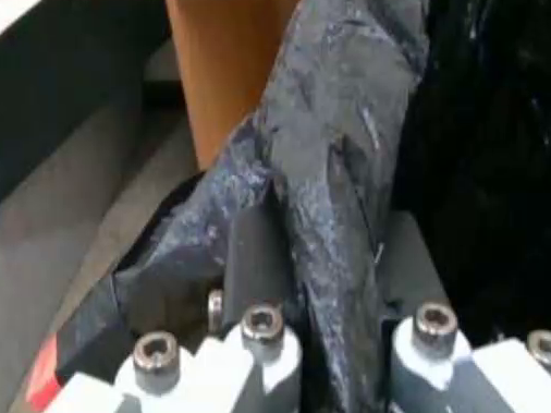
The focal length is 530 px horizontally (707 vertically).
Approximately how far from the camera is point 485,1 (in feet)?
0.549

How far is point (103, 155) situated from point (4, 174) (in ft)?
1.060

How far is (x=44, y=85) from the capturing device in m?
0.598

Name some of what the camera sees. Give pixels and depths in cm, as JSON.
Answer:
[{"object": "black bag", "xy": [354, 168], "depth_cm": 10.8}]

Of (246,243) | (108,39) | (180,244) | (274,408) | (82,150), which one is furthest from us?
(82,150)

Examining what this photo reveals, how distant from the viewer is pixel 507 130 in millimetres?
189

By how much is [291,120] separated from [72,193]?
2.329ft

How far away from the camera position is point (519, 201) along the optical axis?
195 millimetres

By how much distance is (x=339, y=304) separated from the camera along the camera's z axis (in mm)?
96

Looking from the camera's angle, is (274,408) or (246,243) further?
(246,243)

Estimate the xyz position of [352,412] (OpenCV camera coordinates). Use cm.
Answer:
(1.3, 2.6, 9.2)

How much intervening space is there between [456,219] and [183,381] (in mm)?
142

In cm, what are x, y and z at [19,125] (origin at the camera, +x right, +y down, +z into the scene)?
(-27.8, -6.6, 57.0)

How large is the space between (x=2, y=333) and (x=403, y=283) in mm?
586

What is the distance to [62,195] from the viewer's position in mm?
734

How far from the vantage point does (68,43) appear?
626 millimetres

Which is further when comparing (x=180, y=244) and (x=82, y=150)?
(x=82, y=150)

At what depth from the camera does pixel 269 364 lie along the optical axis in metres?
0.093
